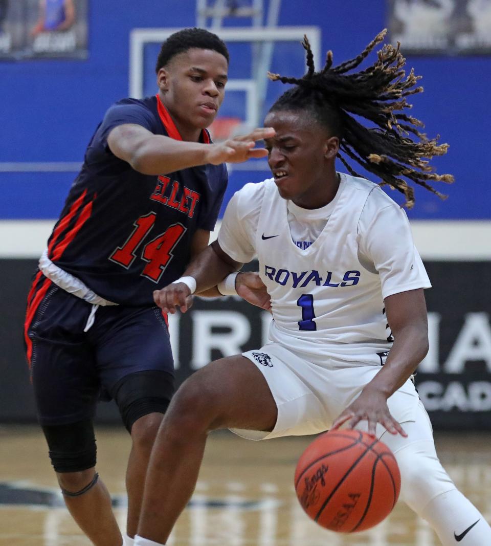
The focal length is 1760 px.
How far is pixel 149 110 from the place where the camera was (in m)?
7.96

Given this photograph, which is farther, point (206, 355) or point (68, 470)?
point (206, 355)

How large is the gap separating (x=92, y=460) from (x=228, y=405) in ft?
6.12

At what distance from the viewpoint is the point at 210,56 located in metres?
7.91

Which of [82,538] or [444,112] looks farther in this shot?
[444,112]

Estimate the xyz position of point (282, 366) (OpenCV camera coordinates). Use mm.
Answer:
(150, 383, 7230)

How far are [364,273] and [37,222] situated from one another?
1537cm

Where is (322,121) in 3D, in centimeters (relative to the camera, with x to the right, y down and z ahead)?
(32, -63, 724)

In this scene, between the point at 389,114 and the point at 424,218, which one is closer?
the point at 389,114

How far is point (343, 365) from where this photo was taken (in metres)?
7.11

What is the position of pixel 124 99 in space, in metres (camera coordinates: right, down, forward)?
(-0.56, -0.80, 8.12)

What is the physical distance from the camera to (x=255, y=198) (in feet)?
25.5

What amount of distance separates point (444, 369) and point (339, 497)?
11594 mm

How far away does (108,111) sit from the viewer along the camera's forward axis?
7711 mm

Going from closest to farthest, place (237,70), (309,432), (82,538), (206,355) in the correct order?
(309,432)
(82,538)
(206,355)
(237,70)

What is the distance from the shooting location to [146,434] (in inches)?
290

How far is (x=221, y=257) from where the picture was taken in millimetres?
8234

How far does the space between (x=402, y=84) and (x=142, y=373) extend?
5.53ft

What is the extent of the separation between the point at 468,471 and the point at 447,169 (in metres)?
9.54

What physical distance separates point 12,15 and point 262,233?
16.8 metres

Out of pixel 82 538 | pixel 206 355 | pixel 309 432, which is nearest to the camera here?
pixel 309 432

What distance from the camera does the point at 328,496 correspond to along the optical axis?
240 inches

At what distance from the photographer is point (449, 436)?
17.7m
